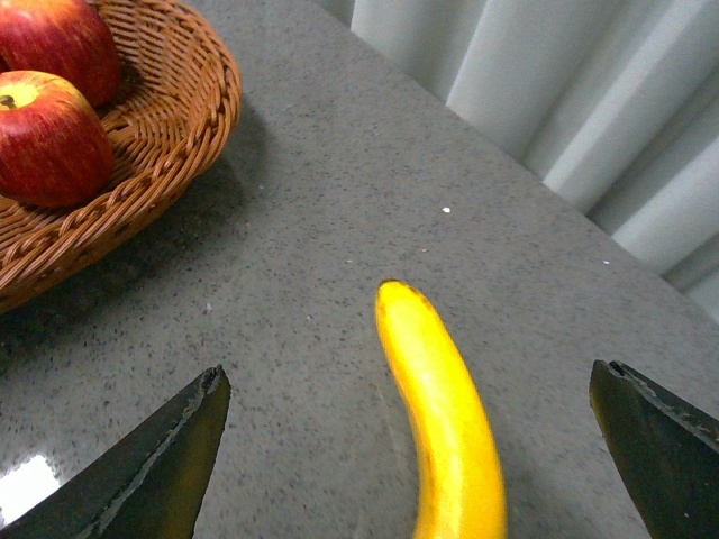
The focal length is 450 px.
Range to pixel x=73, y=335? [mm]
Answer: Around 244 mm.
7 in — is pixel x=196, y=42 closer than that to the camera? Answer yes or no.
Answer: no
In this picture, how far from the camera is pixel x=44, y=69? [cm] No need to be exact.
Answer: Close to 27 cm.
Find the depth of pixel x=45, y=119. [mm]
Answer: Pixel x=45, y=119 sits about 227 mm away.
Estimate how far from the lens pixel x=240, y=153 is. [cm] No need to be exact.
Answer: About 34 cm.
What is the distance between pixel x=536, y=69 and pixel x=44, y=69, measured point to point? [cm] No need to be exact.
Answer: They're about 35 cm apart.
